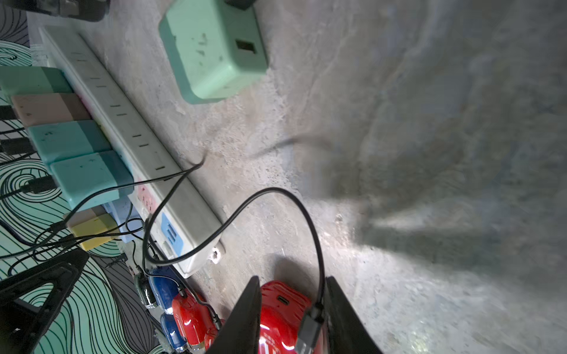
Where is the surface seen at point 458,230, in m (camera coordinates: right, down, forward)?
(0.068, 0.021, 0.079)

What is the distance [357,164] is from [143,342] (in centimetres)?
90.5

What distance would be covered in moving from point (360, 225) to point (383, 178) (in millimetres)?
27

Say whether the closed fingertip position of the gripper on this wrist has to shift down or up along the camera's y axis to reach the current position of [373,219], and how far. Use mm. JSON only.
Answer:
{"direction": "up", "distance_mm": 30}

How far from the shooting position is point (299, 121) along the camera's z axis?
0.344 feet

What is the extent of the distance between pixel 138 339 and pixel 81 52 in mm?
784

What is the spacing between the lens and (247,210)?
15.4cm

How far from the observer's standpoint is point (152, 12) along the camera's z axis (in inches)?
5.84

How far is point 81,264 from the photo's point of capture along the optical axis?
0.663ft

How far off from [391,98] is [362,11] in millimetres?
32

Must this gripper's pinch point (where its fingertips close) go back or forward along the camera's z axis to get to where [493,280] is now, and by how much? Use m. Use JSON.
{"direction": "back", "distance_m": 0.017}

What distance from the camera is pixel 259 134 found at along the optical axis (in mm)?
123

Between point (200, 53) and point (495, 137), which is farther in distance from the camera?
point (200, 53)

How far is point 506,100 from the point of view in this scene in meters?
0.062

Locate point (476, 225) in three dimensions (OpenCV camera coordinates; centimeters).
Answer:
(7.1, 1.8, 7.6)

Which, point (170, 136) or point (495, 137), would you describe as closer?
point (495, 137)

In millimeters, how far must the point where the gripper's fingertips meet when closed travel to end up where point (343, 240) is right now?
38

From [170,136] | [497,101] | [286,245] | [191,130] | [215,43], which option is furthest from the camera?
[170,136]

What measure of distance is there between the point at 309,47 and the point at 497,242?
0.343 feet

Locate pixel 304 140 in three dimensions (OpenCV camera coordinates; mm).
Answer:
(9, -17, 107)

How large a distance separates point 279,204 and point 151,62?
0.524ft

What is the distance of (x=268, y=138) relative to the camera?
121mm

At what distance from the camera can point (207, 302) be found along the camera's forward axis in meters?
0.263

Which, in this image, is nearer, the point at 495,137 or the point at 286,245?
the point at 495,137

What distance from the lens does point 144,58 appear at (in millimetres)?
174

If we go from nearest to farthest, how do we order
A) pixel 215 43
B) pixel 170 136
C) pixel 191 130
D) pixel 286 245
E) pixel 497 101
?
pixel 497 101, pixel 215 43, pixel 286 245, pixel 191 130, pixel 170 136

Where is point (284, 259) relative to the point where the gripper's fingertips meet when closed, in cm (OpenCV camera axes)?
(-0.3, 0.7, 5.1)
